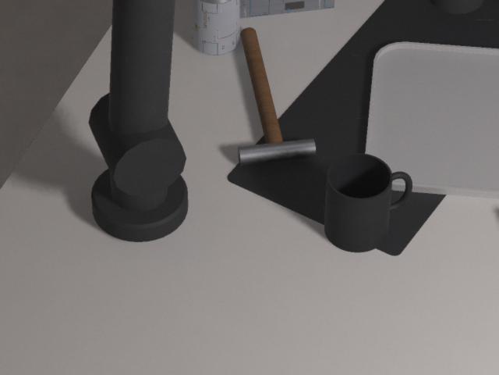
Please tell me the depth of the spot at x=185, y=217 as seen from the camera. About 2.73 meters
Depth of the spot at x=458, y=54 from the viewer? About 2.97 meters
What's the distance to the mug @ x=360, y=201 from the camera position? About 2.62 meters
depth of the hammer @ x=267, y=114 About 2.84 meters
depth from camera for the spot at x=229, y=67 About 2.95 meters
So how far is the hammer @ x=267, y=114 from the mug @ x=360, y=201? About 0.29 meters
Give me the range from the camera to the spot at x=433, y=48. About 2.98 meters
